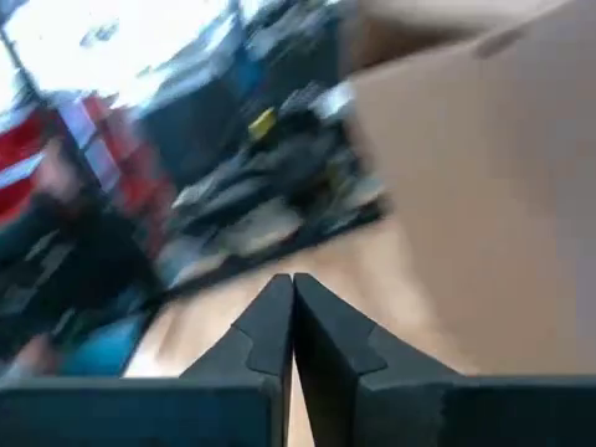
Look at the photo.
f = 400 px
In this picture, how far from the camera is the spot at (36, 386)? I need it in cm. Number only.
3.2
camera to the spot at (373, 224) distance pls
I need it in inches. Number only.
29.6
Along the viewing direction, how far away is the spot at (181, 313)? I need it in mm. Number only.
719
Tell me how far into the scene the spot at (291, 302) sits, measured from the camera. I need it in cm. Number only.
8.5
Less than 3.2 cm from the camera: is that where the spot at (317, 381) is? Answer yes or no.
No
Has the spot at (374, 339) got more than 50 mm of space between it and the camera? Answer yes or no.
Yes
